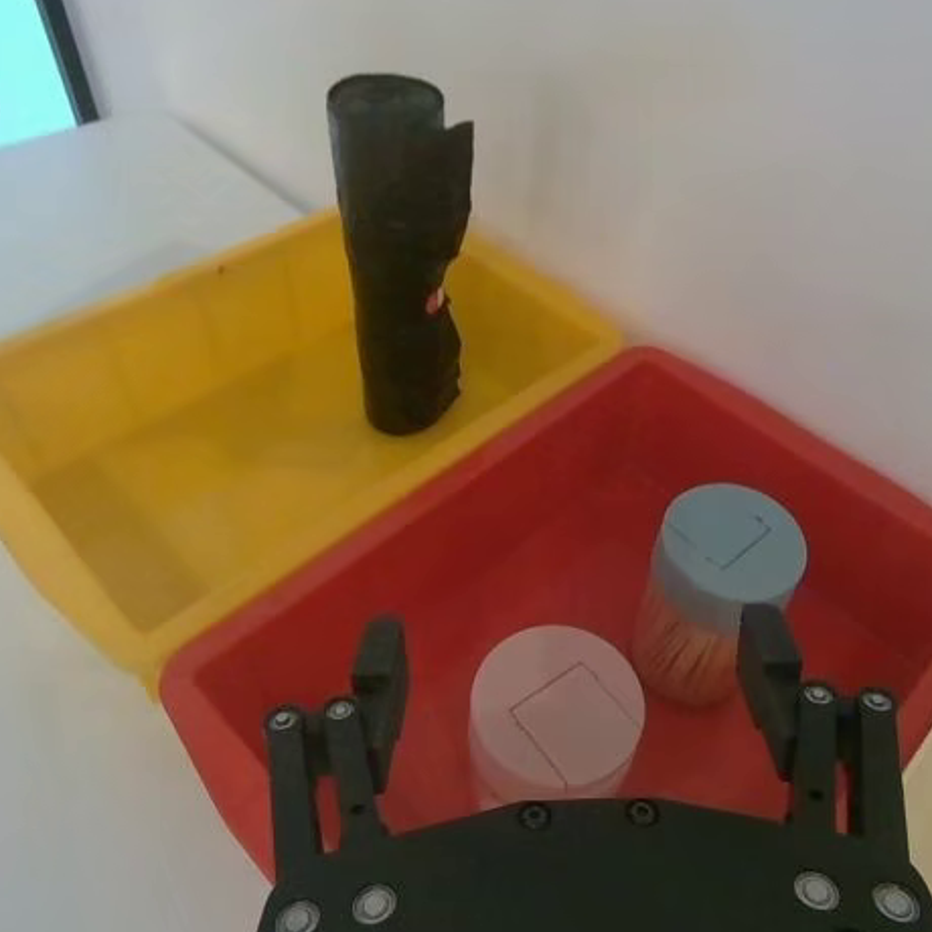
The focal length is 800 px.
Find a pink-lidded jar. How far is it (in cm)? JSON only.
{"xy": [556, 728], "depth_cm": 22.0}
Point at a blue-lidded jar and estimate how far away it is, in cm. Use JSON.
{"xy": [722, 592], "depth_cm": 25.5}
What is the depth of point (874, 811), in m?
0.126
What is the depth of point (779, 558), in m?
0.265
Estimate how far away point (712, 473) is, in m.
0.357
